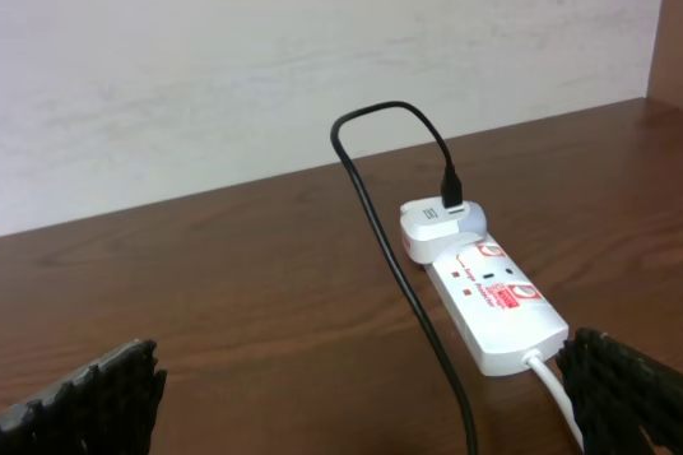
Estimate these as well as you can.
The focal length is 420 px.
Input: Along the viewing direction, how far away is the socket at (x=493, y=296)? [centimetres] Reply in plain English.
Output: It's 29.8 cm away.
Input: Is the target, the white adapter at (x=436, y=226), left or right of where the fingers are? Reply in plain English.
Output: Going by the photo, right.
Input: The socket at (x=493, y=296), relative to the gripper: left side or right side? Reply in plain English.
Output: That's right.
Input: How far does the arm still need to advance before the fingertips are even with the white adapter at (x=436, y=226)? [centimetres] Reply in plain English.
Output: About 23.3 cm, forward only.
